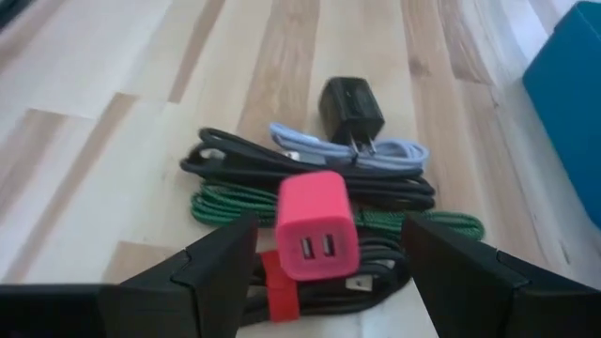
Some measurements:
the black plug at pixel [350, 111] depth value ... 19.4 cm.
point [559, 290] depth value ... 5.4 cm.
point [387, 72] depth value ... 27.0 cm.
